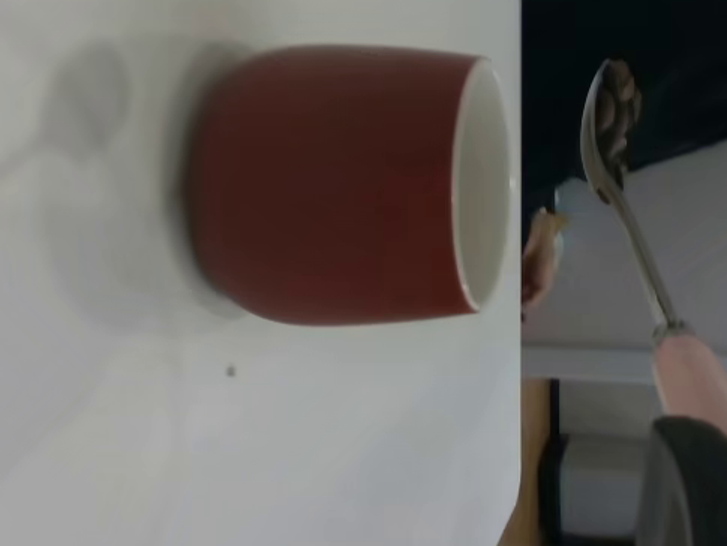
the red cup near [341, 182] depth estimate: 0.264 m
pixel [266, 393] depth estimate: 0.350 m
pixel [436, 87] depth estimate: 0.267 m
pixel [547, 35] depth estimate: 1.050 m
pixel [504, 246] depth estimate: 0.328 m
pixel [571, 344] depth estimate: 1.616 m
